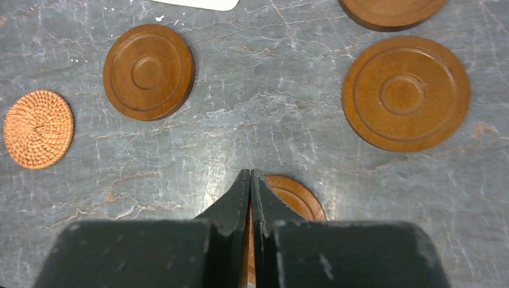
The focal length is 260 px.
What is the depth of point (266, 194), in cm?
10.3
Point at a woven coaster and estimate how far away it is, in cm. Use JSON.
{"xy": [39, 122], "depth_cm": 31.5}
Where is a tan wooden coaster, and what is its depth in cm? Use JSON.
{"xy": [384, 15], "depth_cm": 24.8}
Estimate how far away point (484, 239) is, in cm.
22.9
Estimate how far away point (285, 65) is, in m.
0.27
